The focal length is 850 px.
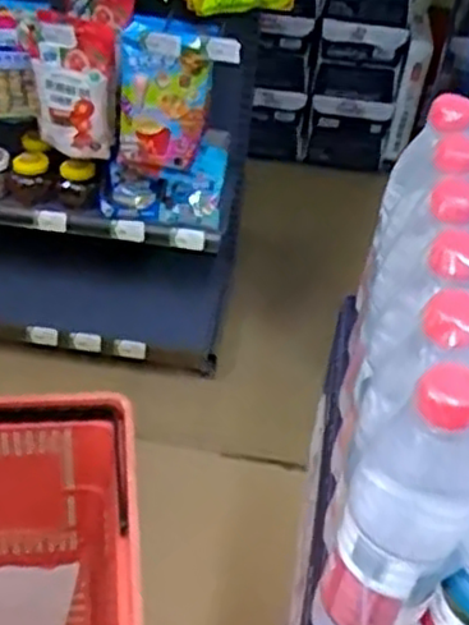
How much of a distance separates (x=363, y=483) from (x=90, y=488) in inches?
24.16

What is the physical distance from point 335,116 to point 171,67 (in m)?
1.321

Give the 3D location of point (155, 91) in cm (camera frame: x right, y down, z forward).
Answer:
(-14.4, -40.2, 151.6)

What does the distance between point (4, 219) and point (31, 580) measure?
97.4cm

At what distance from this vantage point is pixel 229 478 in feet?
6.257

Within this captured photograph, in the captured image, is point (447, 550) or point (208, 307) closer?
point (447, 550)

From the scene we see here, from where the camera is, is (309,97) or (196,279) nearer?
(196,279)

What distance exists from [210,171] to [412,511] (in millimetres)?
1380

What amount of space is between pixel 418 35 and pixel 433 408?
240.7 centimetres

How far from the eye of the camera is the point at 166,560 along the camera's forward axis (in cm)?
187.5

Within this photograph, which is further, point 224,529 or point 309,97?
point 309,97

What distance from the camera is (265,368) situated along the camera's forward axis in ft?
6.638

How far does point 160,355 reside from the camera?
2013mm

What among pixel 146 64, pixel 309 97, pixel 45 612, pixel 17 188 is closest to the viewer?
pixel 45 612

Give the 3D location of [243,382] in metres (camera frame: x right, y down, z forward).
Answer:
(0.019, 0.162, 1.997)

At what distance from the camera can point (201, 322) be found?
2115 mm

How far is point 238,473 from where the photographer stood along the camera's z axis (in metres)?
1.912

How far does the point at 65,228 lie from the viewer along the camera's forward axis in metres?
1.843

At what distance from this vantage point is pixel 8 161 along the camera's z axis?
178.0cm

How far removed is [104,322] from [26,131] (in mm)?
554

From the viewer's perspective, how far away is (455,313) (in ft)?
1.546

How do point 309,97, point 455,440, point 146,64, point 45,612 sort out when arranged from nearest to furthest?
point 455,440 < point 45,612 < point 146,64 < point 309,97

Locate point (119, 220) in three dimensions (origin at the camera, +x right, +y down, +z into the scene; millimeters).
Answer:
(-251, -201, 1827)
